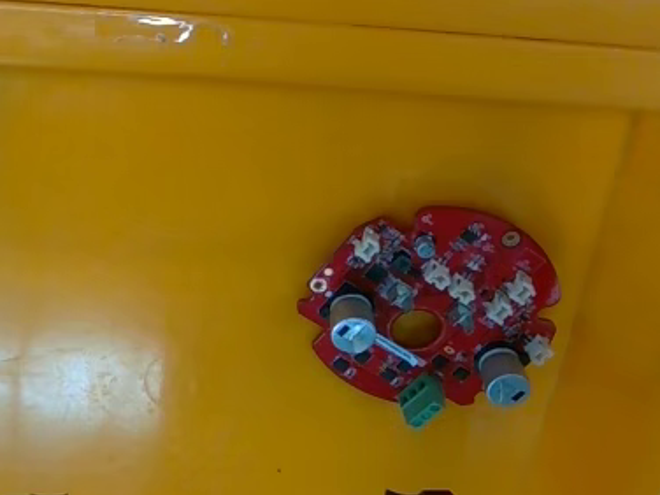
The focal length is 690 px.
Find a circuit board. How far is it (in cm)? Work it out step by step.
Location: (423, 322)
Edge pixels: (306, 297), (541, 310)
Apparent size = sqrt((541 - 306)**2 + (310 - 297)**2) = 235 px
True size ~ 8.6 cm
Depth = focal length * true size / apparent size = 690 * 8.6 / 235 = 25.3 cm
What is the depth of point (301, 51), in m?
0.16
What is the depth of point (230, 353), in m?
0.27
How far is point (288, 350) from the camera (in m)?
0.27
